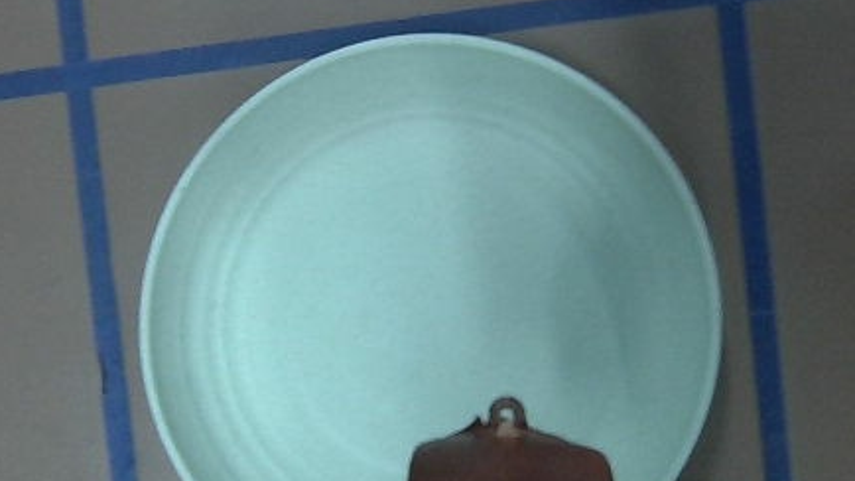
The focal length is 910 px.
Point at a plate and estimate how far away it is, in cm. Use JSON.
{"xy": [432, 227], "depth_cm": 33.6}
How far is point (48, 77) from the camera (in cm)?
34.2
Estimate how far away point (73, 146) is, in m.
0.343
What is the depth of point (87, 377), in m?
0.346
